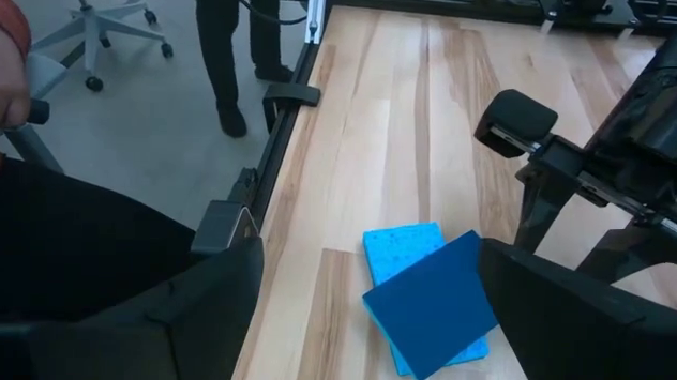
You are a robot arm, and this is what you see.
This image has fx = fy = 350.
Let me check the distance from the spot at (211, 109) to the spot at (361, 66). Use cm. roughly 130 cm
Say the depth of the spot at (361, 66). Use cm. roughly 45 cm
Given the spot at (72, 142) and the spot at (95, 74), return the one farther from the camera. the spot at (95, 74)
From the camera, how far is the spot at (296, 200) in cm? roughly 32 cm
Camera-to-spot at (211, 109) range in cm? roughly 158 cm
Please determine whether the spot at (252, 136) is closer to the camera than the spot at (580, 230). no
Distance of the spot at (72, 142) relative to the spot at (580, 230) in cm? roughly 181 cm
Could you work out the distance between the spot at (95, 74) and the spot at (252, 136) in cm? roughly 100 cm
